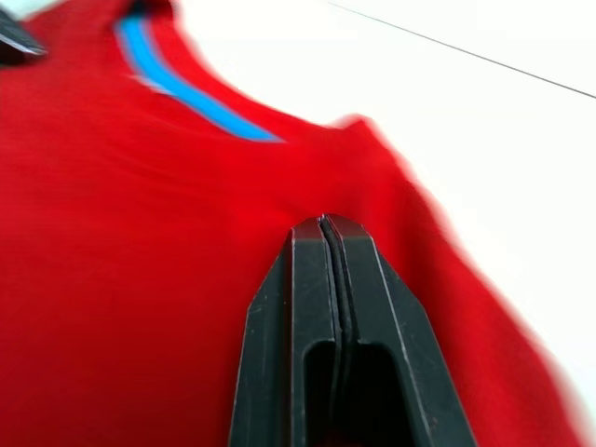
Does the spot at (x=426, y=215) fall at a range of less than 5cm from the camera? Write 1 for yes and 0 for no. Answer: 0
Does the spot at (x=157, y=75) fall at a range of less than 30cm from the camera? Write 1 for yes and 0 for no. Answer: 1
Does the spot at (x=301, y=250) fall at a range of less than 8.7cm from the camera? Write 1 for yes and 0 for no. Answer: 1
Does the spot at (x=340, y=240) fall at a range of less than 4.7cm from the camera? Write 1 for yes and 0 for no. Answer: 0
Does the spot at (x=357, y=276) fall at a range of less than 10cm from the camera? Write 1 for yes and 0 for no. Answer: 1
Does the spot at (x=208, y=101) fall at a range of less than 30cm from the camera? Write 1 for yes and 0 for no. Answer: 1
